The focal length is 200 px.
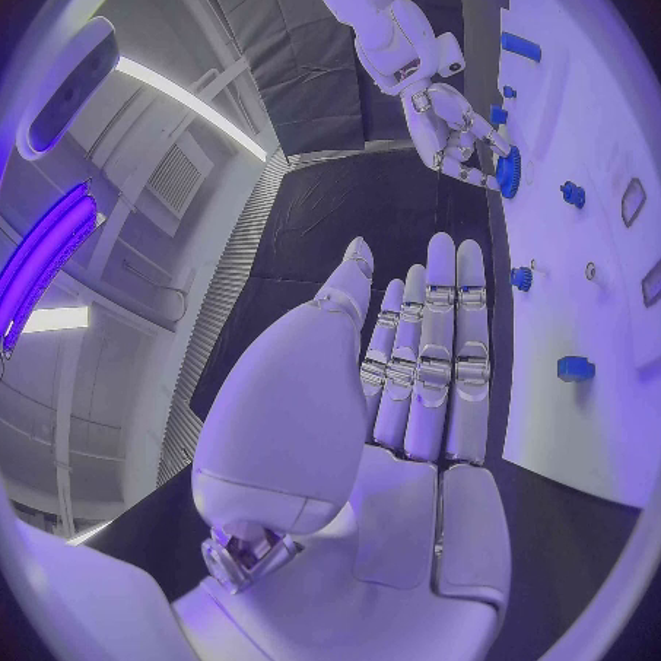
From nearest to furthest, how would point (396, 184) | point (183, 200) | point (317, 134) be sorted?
point (396, 184) < point (317, 134) < point (183, 200)

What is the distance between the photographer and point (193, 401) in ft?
3.414

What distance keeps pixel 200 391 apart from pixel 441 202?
151.8 cm

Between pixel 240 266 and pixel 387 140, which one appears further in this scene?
pixel 240 266

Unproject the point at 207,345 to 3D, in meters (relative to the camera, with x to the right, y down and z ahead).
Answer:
(-0.877, 0.085, 1.273)

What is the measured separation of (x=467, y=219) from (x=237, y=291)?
4.411ft

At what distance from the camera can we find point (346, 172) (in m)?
1.043

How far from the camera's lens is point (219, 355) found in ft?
3.582

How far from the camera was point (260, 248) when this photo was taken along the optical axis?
1225 mm

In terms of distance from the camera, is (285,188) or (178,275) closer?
(285,188)

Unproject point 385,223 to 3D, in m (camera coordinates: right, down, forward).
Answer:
(0.247, -0.382, 0.823)

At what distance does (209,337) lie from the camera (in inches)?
50.68

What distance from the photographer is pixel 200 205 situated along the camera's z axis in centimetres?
169.6

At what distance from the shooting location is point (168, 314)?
5.203ft

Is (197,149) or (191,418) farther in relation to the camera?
(197,149)

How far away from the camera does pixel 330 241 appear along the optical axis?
94.7 cm

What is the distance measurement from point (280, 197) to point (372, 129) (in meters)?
0.728

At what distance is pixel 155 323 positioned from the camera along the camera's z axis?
152.2cm

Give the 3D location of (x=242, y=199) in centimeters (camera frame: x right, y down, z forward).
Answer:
(-87.7, -104.9, 172.2)

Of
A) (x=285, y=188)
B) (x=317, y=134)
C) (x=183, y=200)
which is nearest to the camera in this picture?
(x=317, y=134)

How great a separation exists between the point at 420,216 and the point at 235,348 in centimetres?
107.8

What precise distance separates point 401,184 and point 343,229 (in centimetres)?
34.6

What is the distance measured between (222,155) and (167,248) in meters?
1.033
